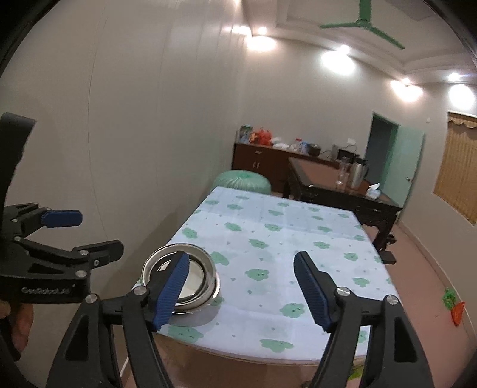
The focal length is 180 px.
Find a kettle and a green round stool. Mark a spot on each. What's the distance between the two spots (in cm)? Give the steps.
Kettle: at (358, 171), depth: about 123.4 cm
Green round stool: at (241, 179), depth: about 162.6 cm
Gap in the image plane: about 94.6 cm
Depth gap = 162.6 - 123.4 = 39.2 cm
Total distance = sqrt(gap in the image plane^2 + depth gap^2) = sqrt(94.6^2 + 39.2^2) = 102.4 cm
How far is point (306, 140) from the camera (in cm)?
311.6
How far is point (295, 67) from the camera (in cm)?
258.6
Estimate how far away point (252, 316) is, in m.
0.365
